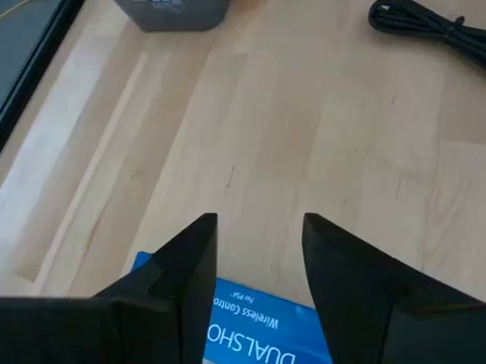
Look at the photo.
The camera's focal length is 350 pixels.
<question>Give the depth of the blue box at pixel [253, 326] relative to the camera.</question>
<answer>8.3 inches.</answer>
